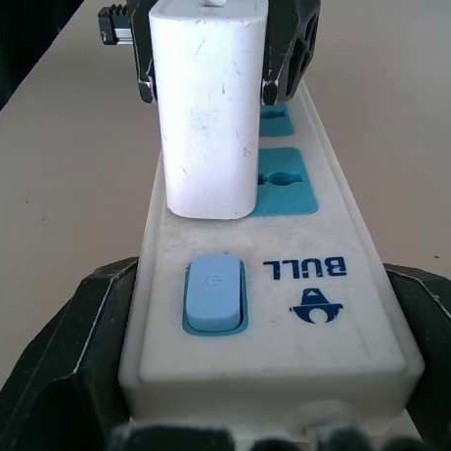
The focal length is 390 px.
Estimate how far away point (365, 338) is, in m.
0.071
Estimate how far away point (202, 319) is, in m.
0.072
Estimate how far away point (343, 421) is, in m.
0.074
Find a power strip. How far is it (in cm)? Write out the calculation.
Pixel: (308, 293)
Endpoints: (124, 350), (373, 244)
Apparent span = sqrt((373 - 124)^2 + (350 - 244)^2) = 271 px
Actual span: about 5.9 cm
Distance from the camera = focal length * actual span / apparent span = 390 * 5.9 / 271 = 8.5 cm
